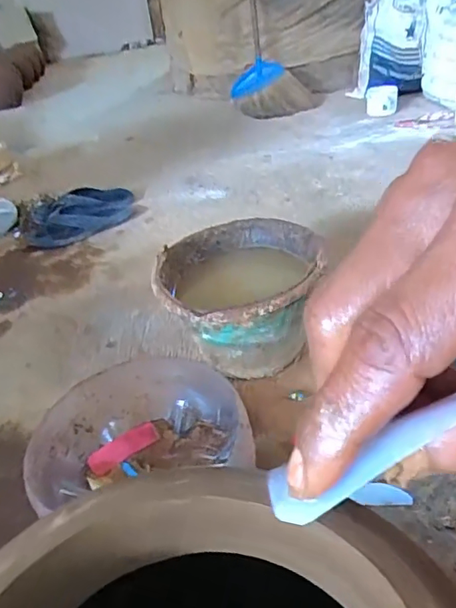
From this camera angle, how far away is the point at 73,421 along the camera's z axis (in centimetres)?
64.4

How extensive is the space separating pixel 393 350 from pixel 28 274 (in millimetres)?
1159

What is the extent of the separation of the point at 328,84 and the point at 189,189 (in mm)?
1036

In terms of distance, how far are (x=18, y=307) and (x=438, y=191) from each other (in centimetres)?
104.7

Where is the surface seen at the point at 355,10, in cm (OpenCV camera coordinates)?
(47.0, -107.3, 195.5)

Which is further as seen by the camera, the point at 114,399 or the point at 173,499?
the point at 114,399

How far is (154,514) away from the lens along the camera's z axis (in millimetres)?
150

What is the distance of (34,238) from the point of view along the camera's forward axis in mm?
1273

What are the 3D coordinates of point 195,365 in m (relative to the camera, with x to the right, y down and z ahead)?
(-0.040, 0.078, 0.643)

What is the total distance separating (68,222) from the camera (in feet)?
4.188

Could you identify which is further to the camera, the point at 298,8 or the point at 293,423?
the point at 298,8

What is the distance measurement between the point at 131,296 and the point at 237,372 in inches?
14.03

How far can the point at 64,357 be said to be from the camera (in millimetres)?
903

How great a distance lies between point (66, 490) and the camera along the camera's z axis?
0.611 metres

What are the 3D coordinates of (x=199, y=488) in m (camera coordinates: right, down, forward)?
(-0.008, 0.054, 0.150)

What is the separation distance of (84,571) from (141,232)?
114.0cm

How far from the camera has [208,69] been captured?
2243 millimetres

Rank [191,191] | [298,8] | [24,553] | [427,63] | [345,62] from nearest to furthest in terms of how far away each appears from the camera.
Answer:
[24,553] < [191,191] < [427,63] < [298,8] < [345,62]

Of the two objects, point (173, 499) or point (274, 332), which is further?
point (274, 332)

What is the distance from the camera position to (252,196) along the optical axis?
1.291 m

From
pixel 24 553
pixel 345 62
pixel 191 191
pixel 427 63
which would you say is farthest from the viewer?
pixel 345 62

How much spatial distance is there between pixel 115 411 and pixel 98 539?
549 millimetres

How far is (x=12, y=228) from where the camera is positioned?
132.9 centimetres
